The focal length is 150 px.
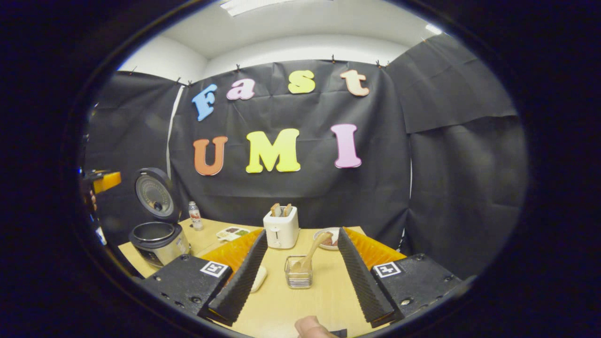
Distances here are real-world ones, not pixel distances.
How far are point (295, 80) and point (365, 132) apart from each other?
70.6 cm

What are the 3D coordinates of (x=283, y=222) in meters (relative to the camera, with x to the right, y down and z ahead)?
(-0.074, 0.227, 0.574)

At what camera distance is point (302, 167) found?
36.58 inches

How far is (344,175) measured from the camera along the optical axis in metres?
0.900

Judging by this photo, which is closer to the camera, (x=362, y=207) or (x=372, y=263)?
(x=372, y=263)

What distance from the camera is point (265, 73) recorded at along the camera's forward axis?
948 millimetres

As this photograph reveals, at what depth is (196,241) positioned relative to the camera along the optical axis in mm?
539

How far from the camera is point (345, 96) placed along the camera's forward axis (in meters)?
0.927

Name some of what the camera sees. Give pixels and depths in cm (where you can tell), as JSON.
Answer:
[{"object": "divided dish", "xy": [233, 231], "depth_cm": 70.8}, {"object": "wire chopstick holder", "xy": [298, 276]}, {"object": "small bottle", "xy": [194, 216], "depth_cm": 63.9}, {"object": "rice container", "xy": [258, 279]}, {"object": "cooker", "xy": [158, 237]}, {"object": "wooden spoon", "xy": [313, 249], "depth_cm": 38.0}]

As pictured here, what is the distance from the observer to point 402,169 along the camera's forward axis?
85.0 centimetres

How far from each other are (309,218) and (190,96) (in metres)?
1.600

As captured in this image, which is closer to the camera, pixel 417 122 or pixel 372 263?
pixel 372 263

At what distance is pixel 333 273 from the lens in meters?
0.387

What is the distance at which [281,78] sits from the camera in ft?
3.121

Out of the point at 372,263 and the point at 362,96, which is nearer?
the point at 372,263

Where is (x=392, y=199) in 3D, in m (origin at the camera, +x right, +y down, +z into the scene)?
(0.609, 0.208, 0.868)

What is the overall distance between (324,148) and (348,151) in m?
0.148

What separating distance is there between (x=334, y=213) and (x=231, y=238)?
62.7 centimetres
